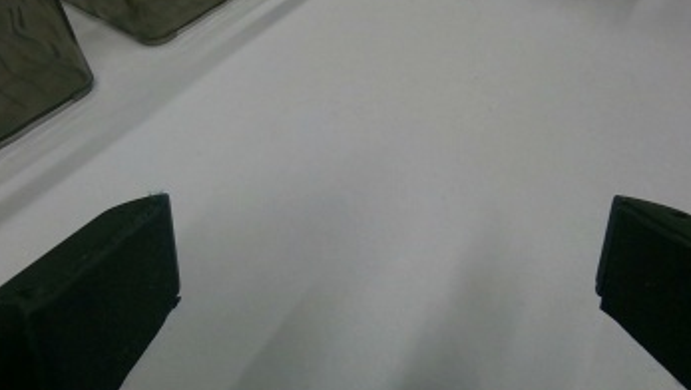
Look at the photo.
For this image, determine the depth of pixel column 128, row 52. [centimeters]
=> 20.1 centimeters
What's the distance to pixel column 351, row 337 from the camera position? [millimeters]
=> 132 millimeters
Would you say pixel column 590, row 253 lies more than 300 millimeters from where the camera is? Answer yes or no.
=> no
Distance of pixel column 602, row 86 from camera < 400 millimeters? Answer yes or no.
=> yes
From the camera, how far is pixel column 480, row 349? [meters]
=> 0.133 meters
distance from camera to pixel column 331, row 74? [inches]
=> 7.9 inches
